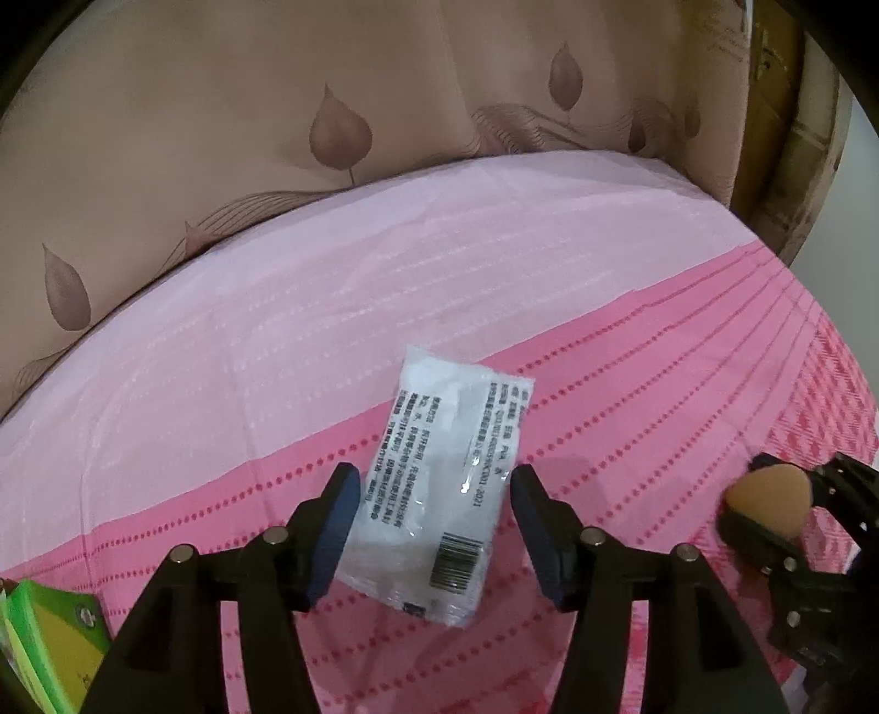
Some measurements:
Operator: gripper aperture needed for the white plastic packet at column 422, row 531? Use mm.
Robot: Close to 50 mm.
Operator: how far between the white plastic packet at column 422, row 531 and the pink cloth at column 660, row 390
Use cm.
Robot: Around 14.0 cm.
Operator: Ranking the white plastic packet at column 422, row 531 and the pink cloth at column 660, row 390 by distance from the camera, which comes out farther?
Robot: The pink cloth is the more distant one.
